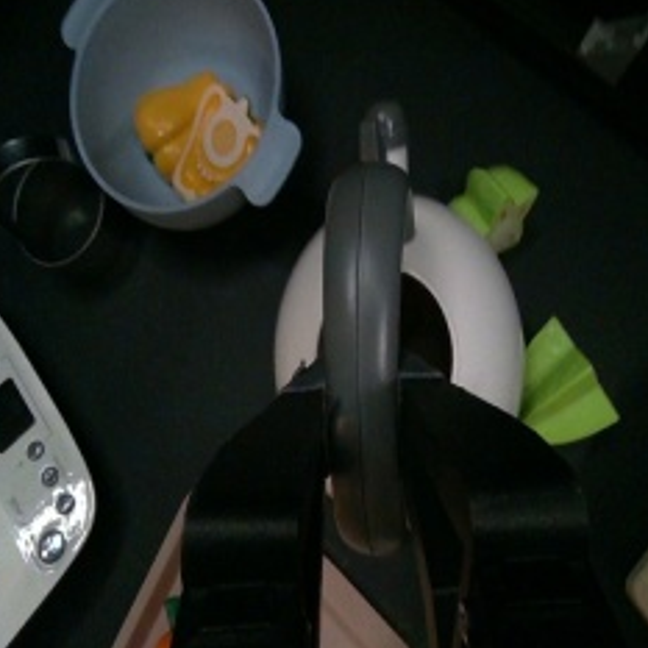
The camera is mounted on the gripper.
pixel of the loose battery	not in the image
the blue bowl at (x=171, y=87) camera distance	29.9 cm
